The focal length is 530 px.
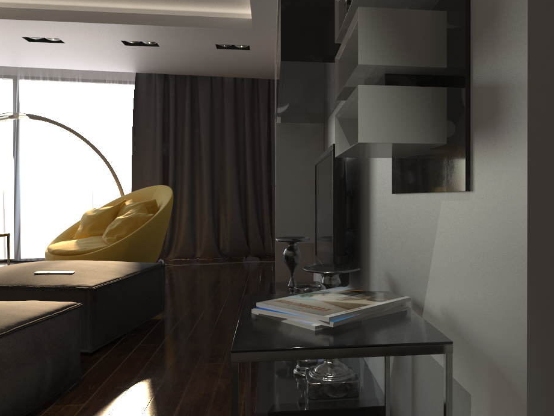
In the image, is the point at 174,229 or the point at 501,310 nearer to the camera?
the point at 501,310

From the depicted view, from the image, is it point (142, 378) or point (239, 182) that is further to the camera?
point (239, 182)

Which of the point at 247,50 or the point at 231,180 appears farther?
the point at 231,180

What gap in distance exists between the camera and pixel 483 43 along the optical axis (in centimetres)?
102

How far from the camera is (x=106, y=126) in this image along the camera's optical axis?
25.0ft

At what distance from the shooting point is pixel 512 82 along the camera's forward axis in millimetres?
891

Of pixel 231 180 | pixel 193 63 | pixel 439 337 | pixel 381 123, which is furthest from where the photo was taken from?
pixel 231 180

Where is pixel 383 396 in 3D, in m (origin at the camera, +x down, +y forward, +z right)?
(0.71, 1.97, 0.40)

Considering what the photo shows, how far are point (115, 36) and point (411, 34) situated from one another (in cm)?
499

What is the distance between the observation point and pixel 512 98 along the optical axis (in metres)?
0.89

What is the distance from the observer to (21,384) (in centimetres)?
207

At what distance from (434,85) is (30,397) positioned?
1.87 meters

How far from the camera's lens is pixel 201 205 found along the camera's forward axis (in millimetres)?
7520

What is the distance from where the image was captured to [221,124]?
7541mm

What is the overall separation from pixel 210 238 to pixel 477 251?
260 inches

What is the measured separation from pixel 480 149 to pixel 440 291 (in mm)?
429

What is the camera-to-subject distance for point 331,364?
203 centimetres

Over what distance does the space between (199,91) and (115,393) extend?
217 inches

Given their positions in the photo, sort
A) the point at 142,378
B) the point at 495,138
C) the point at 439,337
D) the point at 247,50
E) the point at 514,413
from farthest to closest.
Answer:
1. the point at 247,50
2. the point at 142,378
3. the point at 439,337
4. the point at 495,138
5. the point at 514,413

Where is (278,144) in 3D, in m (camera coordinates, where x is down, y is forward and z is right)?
(-0.50, 4.25, 0.02)

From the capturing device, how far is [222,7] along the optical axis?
5.18m

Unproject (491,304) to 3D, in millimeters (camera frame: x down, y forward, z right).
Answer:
(188, 988, 416)

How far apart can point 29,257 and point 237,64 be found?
3.85m
